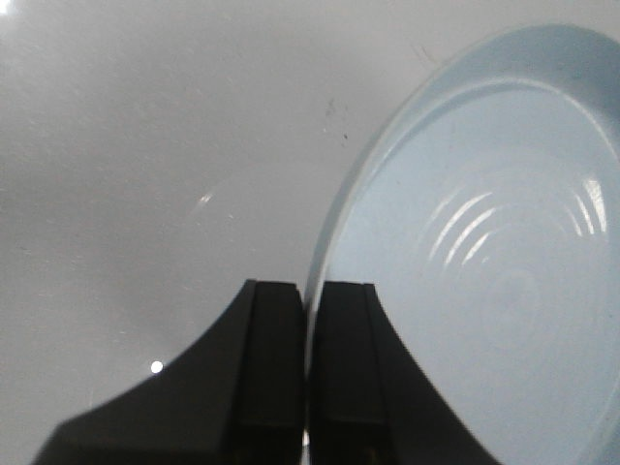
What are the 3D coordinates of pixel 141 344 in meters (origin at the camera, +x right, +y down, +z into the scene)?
(-0.073, 0.058, 0.206)

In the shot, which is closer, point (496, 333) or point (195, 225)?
point (496, 333)

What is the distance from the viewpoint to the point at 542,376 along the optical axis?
0.552 feet

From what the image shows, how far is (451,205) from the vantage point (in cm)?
14.4

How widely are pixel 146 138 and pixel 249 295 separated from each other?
5.31 inches

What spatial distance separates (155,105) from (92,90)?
2.6 centimetres

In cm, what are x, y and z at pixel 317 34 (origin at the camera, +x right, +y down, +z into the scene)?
(0.3, -9.4, 25.5)

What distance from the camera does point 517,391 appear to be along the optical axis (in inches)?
6.45

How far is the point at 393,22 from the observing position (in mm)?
276

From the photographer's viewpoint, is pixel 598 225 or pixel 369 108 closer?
pixel 598 225

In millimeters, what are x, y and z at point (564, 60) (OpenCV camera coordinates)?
(77, -46, 145)

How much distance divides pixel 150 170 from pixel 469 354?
0.496 ft

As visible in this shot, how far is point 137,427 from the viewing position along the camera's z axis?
2.52 inches

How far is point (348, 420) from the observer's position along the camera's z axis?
7.1cm

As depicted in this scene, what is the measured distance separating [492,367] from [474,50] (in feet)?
0.33

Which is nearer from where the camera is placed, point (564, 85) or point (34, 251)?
point (564, 85)

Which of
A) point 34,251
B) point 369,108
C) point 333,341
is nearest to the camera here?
point 333,341

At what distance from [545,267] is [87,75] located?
198 millimetres

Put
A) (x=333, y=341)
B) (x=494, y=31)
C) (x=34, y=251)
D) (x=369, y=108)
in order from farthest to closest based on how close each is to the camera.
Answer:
(x=494, y=31) > (x=369, y=108) > (x=34, y=251) > (x=333, y=341)

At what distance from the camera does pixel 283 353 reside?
87 mm

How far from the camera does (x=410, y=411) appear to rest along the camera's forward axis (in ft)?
0.24

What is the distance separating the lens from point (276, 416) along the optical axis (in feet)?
0.24

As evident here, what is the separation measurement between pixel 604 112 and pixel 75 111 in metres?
0.20
